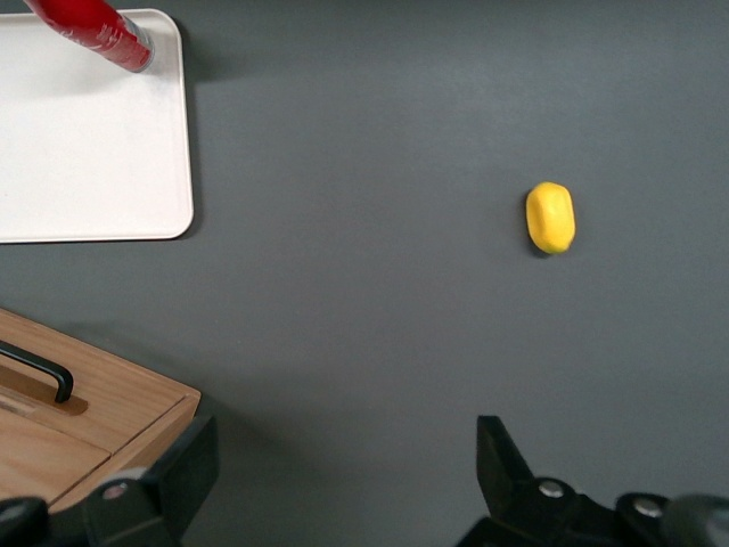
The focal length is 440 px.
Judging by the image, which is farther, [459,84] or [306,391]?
[306,391]

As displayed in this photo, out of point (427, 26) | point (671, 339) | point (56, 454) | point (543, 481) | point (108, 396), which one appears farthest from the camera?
point (671, 339)

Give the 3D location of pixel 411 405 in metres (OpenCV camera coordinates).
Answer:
(0.054, 0.170, 0.568)

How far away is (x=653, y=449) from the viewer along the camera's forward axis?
0.570 metres

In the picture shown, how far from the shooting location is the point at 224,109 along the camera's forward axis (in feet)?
1.735

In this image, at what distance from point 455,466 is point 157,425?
369mm

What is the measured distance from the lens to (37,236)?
55.0 cm

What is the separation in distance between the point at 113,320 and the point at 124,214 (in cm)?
13.8

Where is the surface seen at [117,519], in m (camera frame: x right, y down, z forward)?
(-0.050, 0.048, 0.086)

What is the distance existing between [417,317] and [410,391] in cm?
9.8

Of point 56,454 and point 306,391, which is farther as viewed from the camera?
point 306,391

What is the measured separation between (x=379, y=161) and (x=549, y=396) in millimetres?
368

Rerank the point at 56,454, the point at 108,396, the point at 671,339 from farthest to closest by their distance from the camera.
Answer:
1. the point at 671,339
2. the point at 108,396
3. the point at 56,454

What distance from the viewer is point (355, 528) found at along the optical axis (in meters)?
0.590

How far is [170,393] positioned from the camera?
1.768 feet

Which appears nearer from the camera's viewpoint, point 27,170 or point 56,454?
point 56,454

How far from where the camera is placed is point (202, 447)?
128 millimetres

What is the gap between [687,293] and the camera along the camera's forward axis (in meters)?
0.545

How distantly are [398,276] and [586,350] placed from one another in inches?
10.16

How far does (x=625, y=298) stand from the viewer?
1.795 ft

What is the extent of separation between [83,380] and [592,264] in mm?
617

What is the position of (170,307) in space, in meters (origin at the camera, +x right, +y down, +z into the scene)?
(-0.255, 0.042, 0.559)

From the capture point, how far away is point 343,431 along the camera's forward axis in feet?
1.882
